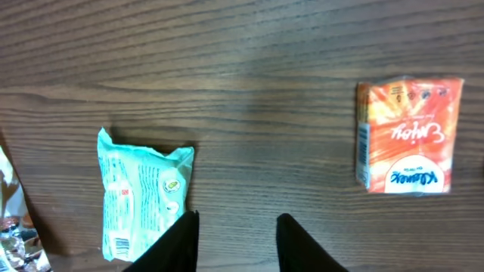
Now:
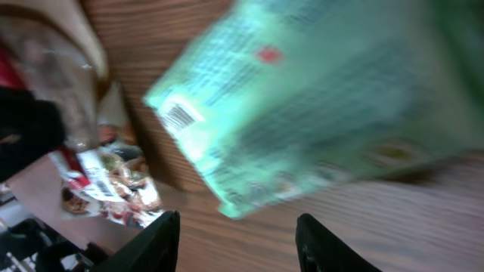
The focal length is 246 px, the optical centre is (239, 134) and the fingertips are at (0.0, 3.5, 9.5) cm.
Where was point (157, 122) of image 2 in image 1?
[52, 210]
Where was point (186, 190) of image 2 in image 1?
[72, 255]
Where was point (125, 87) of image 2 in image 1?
[26, 188]
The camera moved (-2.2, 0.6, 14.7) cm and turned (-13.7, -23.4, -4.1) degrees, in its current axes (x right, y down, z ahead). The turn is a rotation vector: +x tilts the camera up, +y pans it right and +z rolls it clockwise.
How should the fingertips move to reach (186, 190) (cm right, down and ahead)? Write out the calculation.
Match in image 1: (72, 255)
Lens distortion: small
Without the rotation = (72, 255) rotated by (13.7, 23.4, 4.1) degrees = (194, 169)
Shift in y = 169 − 190 = -21 px
Pixels from centre = 169 − 134 = 35 px
Depth = (focal length × move down − pixels from centre × move ahead) / shift = (246 × 0.6 − 35 × 14.7) / (-21) = (147.6 − 514.5) / (-21) = -366.9 / (-21) = 17.5 cm
Right of the camera = (x − centre x) × depth / focal length = (186 − 239) × 17.5 / 246 = -3.8 cm
Down from the camera = (y − centre y) × depth / focal length = (190 − 134) × 17.5 / 246 = 4.0 cm
From the fingertips = (right, down, depth) − fingertips = (-3.8, 4.0, 17.5) − (0.0, 3.5, 9.5) = (-3.8, 0.5, 8.0) cm
Would closing now pinch that exact spot? no
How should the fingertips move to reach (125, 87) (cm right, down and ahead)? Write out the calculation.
Match in image 1: (26, 188)
Lens distortion: small
Without the rotation = (26, 188) rotated by (13.7, 23.4, 4.1) degrees = (163, 114)
Shift in x = 163 − 125 = 38 px
Pixels from centre = 163 − 239 = -76 px
Depth = (focal length × move right − pixels from centre × move ahead) / shift = (246 × (-2.2) − (-76) × 14.7) / 38 = (-541.2 − (-1117.2)) / 38 = 576 / 38 = 15.2 cm
Right of the camera = (x − centre x) × depth / focal length = (125 − 239) × 15.2 / 246 = -7.0 cm
Down from the camera = (y − centre y) × depth / focal length = (87 − 134) × 15.2 / 246 = -2.9 cm
From the fingertips = (right, down, depth) − fingertips = (-7.0, -2.9, 15.2) − (0.0, 3.5, 9.5) = (-7.0, -6.4, 5.7) cm
Would closing now pinch that exact spot? no
